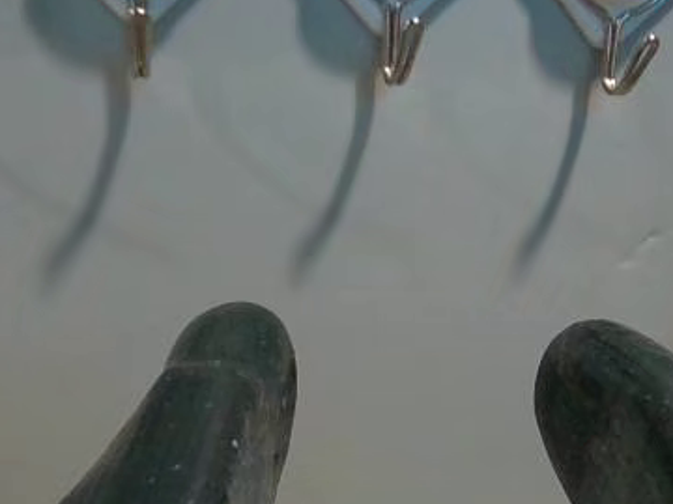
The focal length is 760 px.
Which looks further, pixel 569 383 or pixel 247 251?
pixel 247 251

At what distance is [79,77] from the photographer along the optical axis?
181mm

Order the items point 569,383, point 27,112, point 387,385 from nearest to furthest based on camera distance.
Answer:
point 569,383 < point 27,112 < point 387,385

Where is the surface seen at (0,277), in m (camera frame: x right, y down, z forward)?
(-0.081, 0.006, 0.186)

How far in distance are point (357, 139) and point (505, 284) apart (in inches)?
2.36

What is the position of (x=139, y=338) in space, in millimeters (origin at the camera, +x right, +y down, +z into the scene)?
(-50, 23, 195)

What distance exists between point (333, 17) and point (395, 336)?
8.6 centimetres

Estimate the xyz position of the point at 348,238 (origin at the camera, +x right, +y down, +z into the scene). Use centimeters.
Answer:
(0.3, -0.3, 20.2)

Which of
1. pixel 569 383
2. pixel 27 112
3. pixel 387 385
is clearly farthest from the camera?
pixel 387 385

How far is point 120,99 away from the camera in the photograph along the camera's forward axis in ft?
0.604

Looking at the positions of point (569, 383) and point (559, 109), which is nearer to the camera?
point (569, 383)

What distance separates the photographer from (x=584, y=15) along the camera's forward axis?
202 millimetres

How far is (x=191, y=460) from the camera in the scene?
0.064m

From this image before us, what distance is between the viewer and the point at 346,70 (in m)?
0.194

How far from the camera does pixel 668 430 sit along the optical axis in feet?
0.226

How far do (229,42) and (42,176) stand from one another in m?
0.055

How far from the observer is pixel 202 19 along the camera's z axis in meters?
0.184

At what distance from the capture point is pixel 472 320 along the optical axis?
8.43 inches

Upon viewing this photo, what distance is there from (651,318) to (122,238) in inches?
6.14

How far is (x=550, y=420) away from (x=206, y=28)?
0.130 meters

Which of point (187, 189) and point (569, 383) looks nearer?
point (569, 383)

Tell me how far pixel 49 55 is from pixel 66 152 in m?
0.022

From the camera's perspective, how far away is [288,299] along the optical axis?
0.202 m
